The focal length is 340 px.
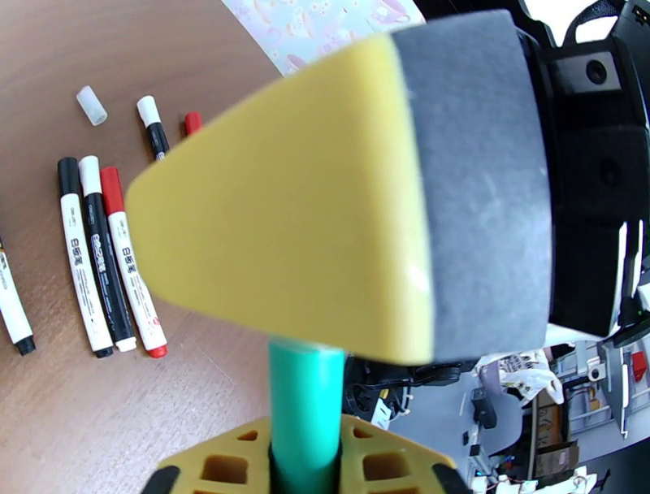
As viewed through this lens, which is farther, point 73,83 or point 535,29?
point 73,83

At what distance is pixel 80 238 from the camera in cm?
18.9

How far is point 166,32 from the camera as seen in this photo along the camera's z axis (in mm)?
317

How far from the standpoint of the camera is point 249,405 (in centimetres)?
26.8

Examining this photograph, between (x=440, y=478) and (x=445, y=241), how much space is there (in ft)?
0.168

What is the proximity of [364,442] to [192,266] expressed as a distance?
0.058 m

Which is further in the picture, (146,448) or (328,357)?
(146,448)

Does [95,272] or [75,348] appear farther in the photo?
[95,272]

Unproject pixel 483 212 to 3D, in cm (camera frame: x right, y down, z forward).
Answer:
(2.0, -0.5, 3.5)

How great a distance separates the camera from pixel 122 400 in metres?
0.190

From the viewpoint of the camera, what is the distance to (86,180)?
0.203 metres

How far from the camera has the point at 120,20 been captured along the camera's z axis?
0.866 ft

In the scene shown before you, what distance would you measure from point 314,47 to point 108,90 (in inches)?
15.18

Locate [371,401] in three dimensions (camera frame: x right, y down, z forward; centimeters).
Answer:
(7.7, 17.4, 38.7)

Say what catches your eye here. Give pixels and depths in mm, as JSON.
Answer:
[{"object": "pale cap", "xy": [91, 106], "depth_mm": 217}, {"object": "green pen", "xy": [305, 406], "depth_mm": 59}, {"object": "loose red cap", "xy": [192, 123], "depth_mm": 298}]

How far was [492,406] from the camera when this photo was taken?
0.692m

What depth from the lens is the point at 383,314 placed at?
0.105ft

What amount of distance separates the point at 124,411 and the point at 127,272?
0.317 ft
